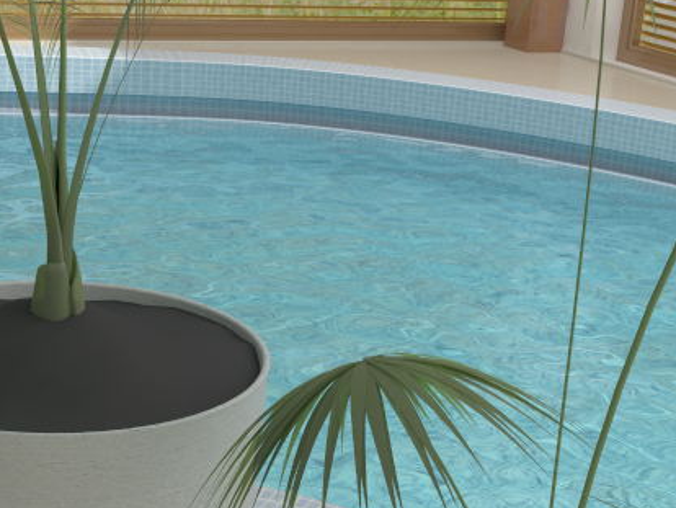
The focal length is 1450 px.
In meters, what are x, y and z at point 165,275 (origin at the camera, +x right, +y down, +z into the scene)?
(-0.66, 0.08, 5.54)

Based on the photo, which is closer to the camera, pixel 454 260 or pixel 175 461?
pixel 175 461

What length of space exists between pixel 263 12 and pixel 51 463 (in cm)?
1441

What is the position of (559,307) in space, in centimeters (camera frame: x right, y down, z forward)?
(84, 21, 555)

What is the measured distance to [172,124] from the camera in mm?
8204

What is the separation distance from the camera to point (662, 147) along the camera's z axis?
7.69m

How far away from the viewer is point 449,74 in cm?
907

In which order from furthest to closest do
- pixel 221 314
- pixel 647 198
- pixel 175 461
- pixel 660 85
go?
1. pixel 660 85
2. pixel 647 198
3. pixel 221 314
4. pixel 175 461

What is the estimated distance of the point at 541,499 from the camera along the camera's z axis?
3.91 meters

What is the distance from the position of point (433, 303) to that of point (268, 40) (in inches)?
186

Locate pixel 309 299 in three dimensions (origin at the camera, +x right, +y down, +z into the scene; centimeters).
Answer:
(-11, 17, 539)

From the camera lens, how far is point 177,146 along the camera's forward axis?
7698 mm

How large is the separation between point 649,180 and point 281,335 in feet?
11.2

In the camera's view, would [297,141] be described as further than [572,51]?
No

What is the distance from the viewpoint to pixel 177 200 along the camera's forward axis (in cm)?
663

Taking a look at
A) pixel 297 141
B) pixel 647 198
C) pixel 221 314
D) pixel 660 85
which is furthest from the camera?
pixel 660 85

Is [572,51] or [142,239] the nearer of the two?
[142,239]

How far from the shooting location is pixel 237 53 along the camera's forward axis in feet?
30.2

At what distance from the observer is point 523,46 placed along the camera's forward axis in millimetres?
10277

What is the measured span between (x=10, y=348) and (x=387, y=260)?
13.0 feet

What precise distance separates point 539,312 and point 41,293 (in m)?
3.55

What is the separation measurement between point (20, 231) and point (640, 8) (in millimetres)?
5514

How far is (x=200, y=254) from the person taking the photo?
5.84 meters
